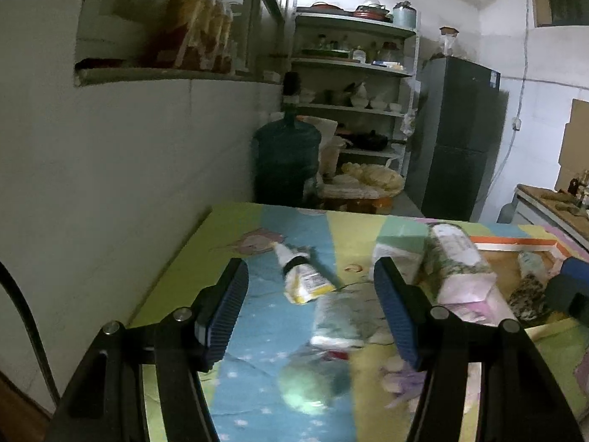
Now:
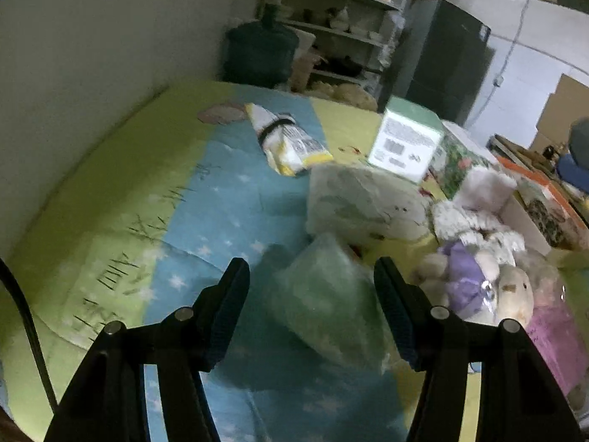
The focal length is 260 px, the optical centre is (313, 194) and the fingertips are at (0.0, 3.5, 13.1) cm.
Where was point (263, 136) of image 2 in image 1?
[284, 271]
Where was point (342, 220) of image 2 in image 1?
[330, 340]
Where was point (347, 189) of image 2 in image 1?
[336, 316]
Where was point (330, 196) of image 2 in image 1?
[325, 323]
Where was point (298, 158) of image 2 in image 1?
[307, 293]
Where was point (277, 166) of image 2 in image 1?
[293, 298]
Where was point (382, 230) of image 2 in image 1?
[359, 343]
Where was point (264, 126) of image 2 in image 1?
[284, 263]
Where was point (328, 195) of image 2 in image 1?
[324, 322]
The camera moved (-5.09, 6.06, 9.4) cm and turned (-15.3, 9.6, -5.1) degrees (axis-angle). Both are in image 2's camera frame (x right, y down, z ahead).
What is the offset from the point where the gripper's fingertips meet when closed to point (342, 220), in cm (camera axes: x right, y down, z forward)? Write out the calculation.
Same point in image 1: (330, 340)
Lens distortion: noticeable, but triangulation still works here
Corrected for the turn = (330, 340) rotated by (15.3, -9.6, 5.1) degrees = (278, 258)
Disparity in x = 278 - 342 = -64 px
Pixels from centre = 278 - 313 = -35 px
Depth = (focal length · move right - pixels from centre · move ahead) / disparity = (260 · (-5.09) - (-35) · 9.4) / (-64) = (-1323.4 - (-329)) / (-64) = -994.4 / (-64) = 15.5 cm
Right of the camera = (x - centre x) · depth / focal length = (342 - 313) · 15.5 / 260 = 1.7 cm
Down from the camera = (y - centre y) · depth / focal length = (220 - 194) · 15.5 / 260 = 1.6 cm
Offset = (right, down, depth) - fingertips = (1.7, 1.6, 15.5) - (0.0, 3.5, 13.1) = (1.7, -1.9, 2.4) cm
Between the fingers? no
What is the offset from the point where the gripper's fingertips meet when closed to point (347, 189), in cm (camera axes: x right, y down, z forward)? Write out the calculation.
Same point in image 1: (336, 316)
Lens distortion: small
Corrected for the turn = (336, 316) rotated by (15.3, -9.6, 5.1) degrees = (285, 239)
Disparity in x = 285 - 347 = -62 px
Pixels from centre = 285 - 313 = -28 px
Depth = (focal length · move right - pixels from centre · move ahead) / disparity = (260 · (-5.09) - (-28) · 9.4) / (-62) = (-1323.4 - (-263.2)) / (-62) = -1060.2 / (-62) = 17.1 cm
Right of the camera = (x - centre x) · depth / focal length = (347 - 313) · 17.1 / 260 = 2.2 cm
Down from the camera = (y - centre y) · depth / focal length = (189 - 194) · 17.1 / 260 = -0.3 cm
Offset = (right, down, depth) - fingertips = (2.2, -0.3, 17.1) - (0.0, 3.5, 13.1) = (2.2, -3.8, 4.0) cm
Between the fingers? no
